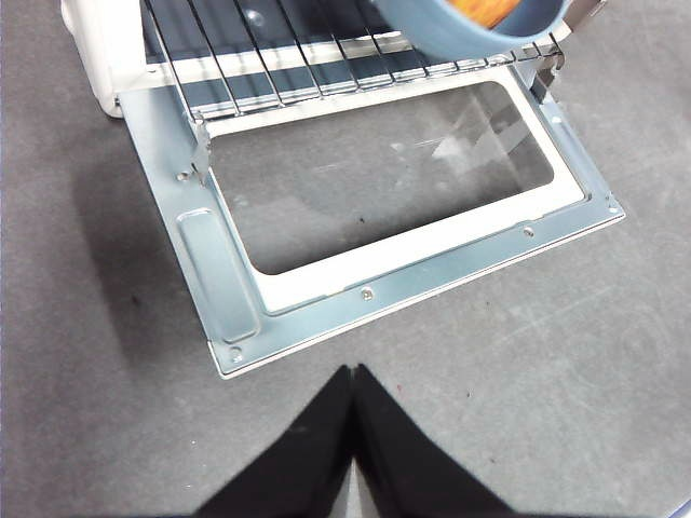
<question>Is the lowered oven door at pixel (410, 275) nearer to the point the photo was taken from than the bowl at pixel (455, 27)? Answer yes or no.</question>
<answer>no</answer>
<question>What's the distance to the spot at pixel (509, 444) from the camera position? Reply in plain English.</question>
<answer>It's roughly 30.6 centimetres from the lens.</answer>
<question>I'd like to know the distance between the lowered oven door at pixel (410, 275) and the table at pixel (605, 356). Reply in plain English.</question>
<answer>They're about 17.2 centimetres apart.</answer>
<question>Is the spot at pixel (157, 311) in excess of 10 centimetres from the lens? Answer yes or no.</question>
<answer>yes</answer>
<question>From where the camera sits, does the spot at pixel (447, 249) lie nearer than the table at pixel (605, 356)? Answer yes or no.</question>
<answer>yes</answer>
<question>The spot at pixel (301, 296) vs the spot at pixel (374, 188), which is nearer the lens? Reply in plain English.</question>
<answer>The spot at pixel (301, 296) is nearer.</answer>
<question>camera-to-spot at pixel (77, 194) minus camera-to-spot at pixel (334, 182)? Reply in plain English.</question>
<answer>Depth difference is -5.5 centimetres.</answer>
